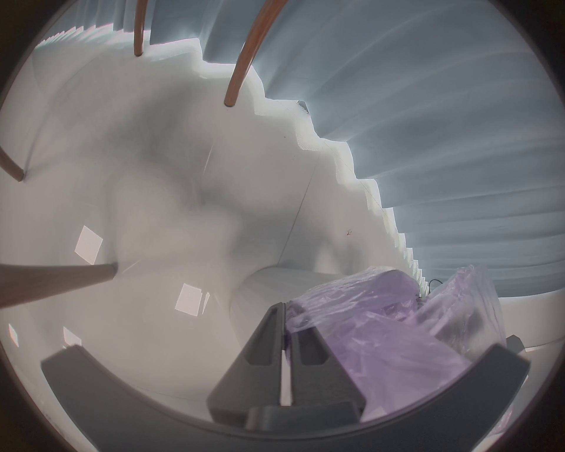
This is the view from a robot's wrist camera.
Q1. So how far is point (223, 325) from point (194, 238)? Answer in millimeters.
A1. Best guess: 175 mm.

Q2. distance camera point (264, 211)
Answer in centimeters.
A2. That's 32.6 cm.

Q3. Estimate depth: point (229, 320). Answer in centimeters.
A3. About 26.0 cm from the camera.

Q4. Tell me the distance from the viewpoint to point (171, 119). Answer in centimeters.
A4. It's roughly 22.9 cm from the lens.

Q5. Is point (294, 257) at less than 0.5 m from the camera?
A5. yes

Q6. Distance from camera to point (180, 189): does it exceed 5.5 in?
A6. yes

